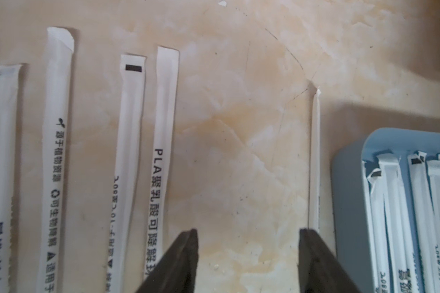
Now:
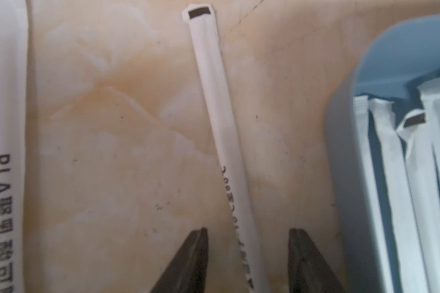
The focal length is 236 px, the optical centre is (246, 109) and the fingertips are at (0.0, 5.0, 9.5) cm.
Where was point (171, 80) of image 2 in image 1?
[255, 123]
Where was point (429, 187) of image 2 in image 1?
[380, 211]
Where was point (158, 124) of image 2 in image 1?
[245, 148]
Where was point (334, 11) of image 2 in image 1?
[341, 104]
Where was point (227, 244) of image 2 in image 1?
[277, 227]
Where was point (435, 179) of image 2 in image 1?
[383, 206]
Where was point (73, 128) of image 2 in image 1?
[197, 140]
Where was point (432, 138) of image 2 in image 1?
[383, 185]
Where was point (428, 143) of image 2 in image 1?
[382, 187]
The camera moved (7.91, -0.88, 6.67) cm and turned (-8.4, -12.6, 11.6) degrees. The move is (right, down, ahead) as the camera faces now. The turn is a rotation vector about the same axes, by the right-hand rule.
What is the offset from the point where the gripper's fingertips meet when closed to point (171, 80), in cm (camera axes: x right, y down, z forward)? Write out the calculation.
In image 1: (255, 123)
Lens distortion: small
Without the rotation = (255, 123) rotated by (8.4, 12.6, -11.6) degrees = (307, 81)
Parallax in x = 307 - 171 = 136 px
Pixels from centre = 307 - 246 = 61 px
Depth = (focal length * move right - pixels from centre * move ahead) / parallax = (236 * 7.91 - 61 * 6.67) / 136 = (1866.76 - 406.87) / 136 = 1459.89 / 136 = 10.7 cm
Right of the camera = (x - centre x) * depth / focal length = (171 - 246) * 10.7 / 236 = -3.4 cm
Down from the camera = (y - centre y) * depth / focal length = (80 - 109) * 10.7 / 236 = -1.3 cm
From the fingertips = (right, down, depth) - fingertips = (-3.4, -1.3, 10.7) - (0.0, 5.0, 9.5) = (-3.4, -6.3, 1.2) cm
Is that point where the fingertips would close? no
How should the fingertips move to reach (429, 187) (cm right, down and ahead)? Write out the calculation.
In image 1: (380, 211)
Lens distortion: small
Without the rotation = (380, 211) rotated by (8.4, 12.6, -11.6) degrees = (469, 149)
Parallax in x = 469 - 429 = 40 px
Pixels from centre = 469 - 246 = 223 px
Depth = (focal length * move right - pixels from centre * move ahead) / parallax = (236 * 7.91 - 223 * 6.67) / 40 = (1866.76 - 1487.41) / 40 = 379.35 / 40 = 9.5 cm
Right of the camera ≈ 7.4 cm
Down from the camera ≈ 2.9 cm
From the fingertips = (right, down, depth) - fingertips = (7.4, 2.9, 9.5) - (0.0, 5.0, 9.5) = (7.4, -2.1, 0.0) cm
Is that point where the fingertips would close? no
